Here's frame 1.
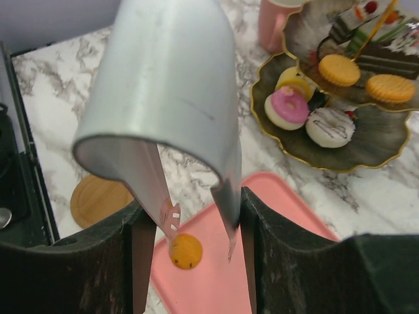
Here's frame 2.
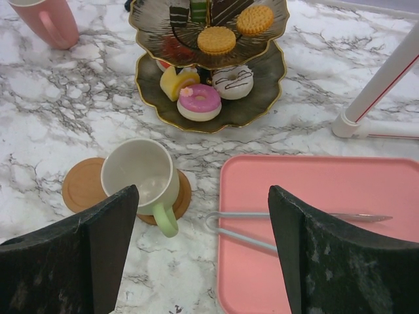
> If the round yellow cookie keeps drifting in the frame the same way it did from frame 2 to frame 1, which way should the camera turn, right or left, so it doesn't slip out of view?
right
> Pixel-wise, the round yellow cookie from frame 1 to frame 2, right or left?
left
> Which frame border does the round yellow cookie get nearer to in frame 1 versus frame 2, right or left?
right
